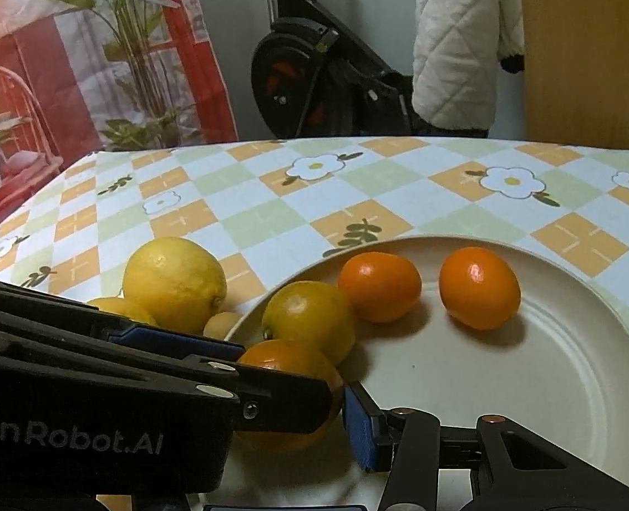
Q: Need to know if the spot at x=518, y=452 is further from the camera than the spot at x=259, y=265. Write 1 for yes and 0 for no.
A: 0
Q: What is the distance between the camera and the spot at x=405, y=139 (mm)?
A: 409
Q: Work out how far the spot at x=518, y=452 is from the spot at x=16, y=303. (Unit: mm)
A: 145
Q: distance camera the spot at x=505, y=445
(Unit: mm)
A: 79
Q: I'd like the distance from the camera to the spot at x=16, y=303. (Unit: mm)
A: 105
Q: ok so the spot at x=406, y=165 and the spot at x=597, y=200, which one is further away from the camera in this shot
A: spot at x=406, y=165
